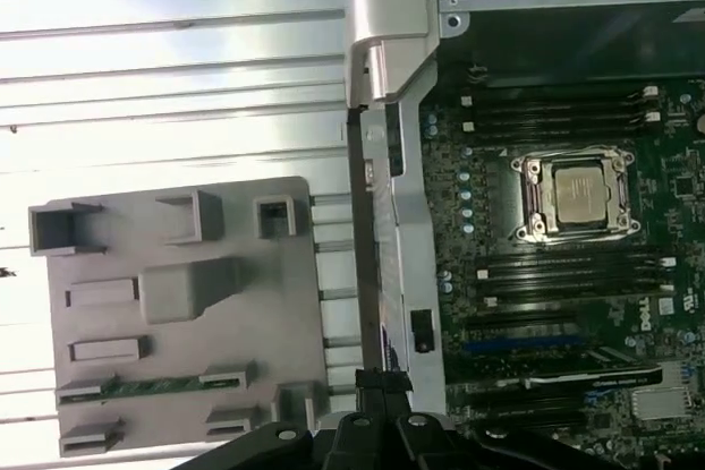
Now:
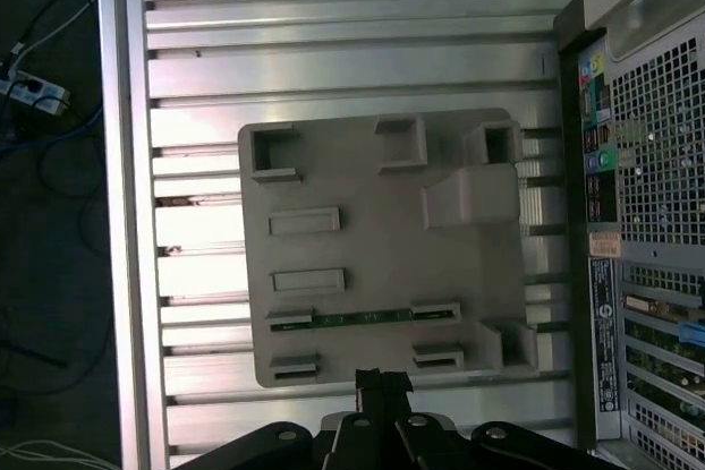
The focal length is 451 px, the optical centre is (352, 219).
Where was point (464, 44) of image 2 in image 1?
[264, 115]
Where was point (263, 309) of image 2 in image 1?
[64, 379]
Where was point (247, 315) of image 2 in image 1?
[54, 384]
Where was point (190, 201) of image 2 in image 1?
[7, 271]
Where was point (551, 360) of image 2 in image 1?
hidden
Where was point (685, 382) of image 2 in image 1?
hidden
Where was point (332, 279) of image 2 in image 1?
[128, 348]
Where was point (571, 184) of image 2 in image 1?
[362, 250]
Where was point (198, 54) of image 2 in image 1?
[14, 130]
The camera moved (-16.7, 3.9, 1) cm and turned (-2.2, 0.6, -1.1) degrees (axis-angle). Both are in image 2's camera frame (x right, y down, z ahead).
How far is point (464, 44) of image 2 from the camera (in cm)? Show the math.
In image 1: (264, 115)
Lens distortion: small
Corrected for the turn = (264, 115) rotated by (2.2, -0.6, 1.1) degrees = (260, 95)
Shift in x = 260 - 464 = -204 px
Pixels from centre = 260 - 352 = -92 px
Depth = (focal length * move right - pixels from centre * move ahead) / shift = (451 * (-16.7) - (-92) * 1) / (-204) = (-7531.7 - (-92)) / (-204) = -7439.7 / (-204) = 36.5 cm
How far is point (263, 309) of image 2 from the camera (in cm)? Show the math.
In image 1: (64, 379)
Lens distortion: small
Corrected for the turn = (64, 379) rotated by (2.2, -0.6, 1.1) degrees = (58, 355)
Shift in x = 58 - 263 = -205 px
Pixels from centre = 58 - 352 = -294 px
Depth = (focal length * move right - pixels from centre * move ahead) / shift = (451 * (-16.7) - (-294) * 1) / (-205) = (-7531.7 - (-294)) / (-205) = -7237.7 / (-205) = 35.3 cm
